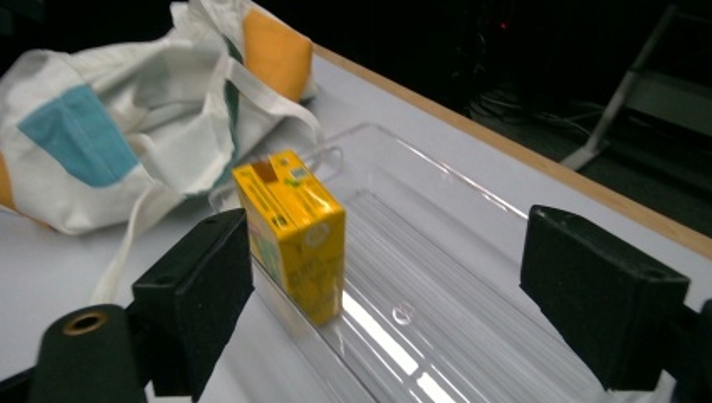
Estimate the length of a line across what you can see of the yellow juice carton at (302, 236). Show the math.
Real span: about 9.7 cm
Endpoints: (242, 167), (343, 284)
Apparent span = sqrt((343 - 242)^2 + (284 - 167)^2) = 155 px
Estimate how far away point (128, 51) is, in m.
0.443
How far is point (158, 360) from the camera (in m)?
0.063
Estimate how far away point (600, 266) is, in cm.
7.1
